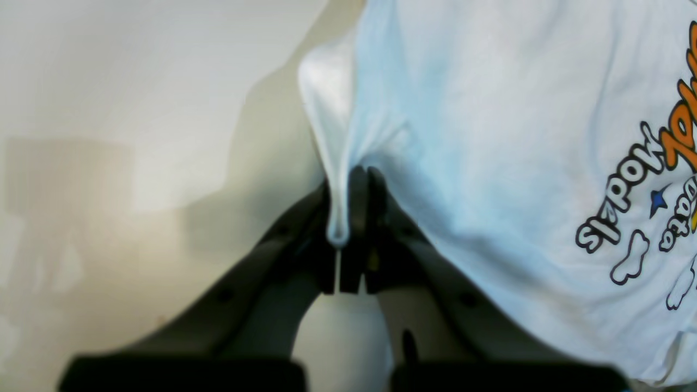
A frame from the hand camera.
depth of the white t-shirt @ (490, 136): 14.8 cm
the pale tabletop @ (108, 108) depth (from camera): 12.4 cm
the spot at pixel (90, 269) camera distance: 13.0 cm
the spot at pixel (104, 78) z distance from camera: 12.2 cm
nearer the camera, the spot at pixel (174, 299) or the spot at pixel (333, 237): The spot at pixel (333, 237)
